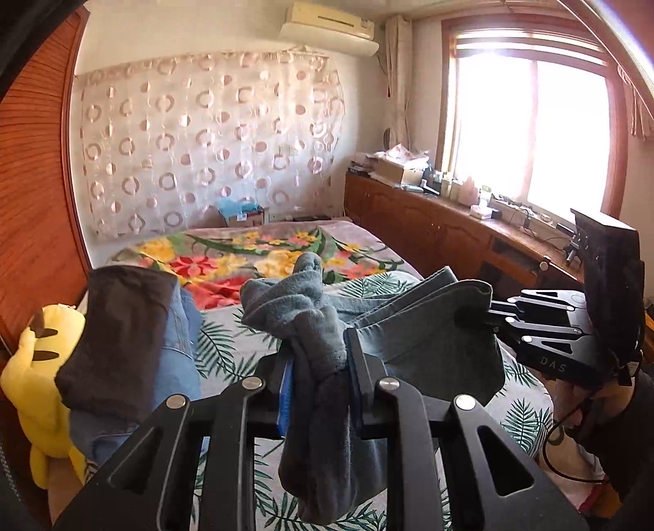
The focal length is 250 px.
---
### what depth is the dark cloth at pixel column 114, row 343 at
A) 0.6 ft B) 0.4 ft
A) 0.6 ft

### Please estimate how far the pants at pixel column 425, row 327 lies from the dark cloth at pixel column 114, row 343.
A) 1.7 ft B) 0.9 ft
B) 0.9 ft

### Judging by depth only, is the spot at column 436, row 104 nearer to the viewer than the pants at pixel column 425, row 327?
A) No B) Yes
A) No

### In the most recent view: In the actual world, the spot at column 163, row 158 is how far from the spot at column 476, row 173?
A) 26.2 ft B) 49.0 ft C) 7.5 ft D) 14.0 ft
C) 7.5 ft

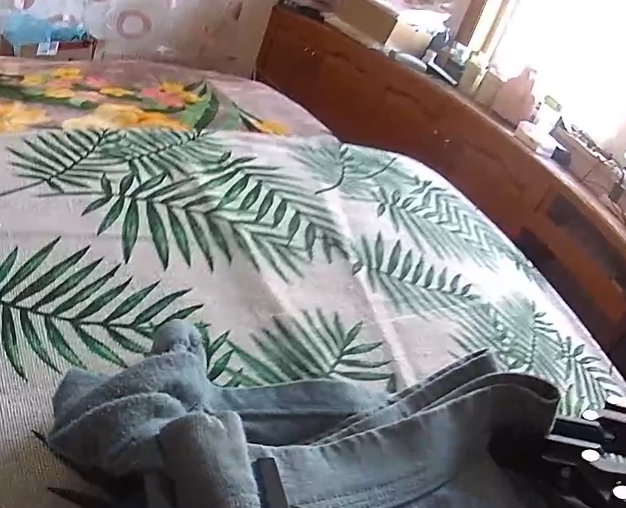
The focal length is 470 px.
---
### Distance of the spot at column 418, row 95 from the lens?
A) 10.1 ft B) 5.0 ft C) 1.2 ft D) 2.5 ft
B) 5.0 ft

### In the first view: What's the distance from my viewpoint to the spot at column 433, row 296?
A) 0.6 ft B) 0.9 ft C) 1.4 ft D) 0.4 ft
A) 0.6 ft

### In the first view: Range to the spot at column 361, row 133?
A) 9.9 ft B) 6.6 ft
B) 6.6 ft

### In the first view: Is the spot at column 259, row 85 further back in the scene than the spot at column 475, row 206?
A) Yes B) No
A) Yes

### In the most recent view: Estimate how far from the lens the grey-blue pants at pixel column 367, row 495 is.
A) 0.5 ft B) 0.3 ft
A) 0.5 ft

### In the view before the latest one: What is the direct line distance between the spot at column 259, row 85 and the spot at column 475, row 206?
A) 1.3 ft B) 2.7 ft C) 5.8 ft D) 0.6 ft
C) 5.8 ft

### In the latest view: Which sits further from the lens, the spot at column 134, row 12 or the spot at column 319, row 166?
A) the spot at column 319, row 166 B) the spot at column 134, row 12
B) the spot at column 134, row 12

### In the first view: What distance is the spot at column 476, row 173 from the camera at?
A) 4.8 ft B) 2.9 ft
A) 4.8 ft

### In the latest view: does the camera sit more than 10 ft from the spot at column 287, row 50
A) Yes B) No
B) No

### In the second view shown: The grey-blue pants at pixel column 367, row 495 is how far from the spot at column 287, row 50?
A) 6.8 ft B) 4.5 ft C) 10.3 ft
A) 6.8 ft

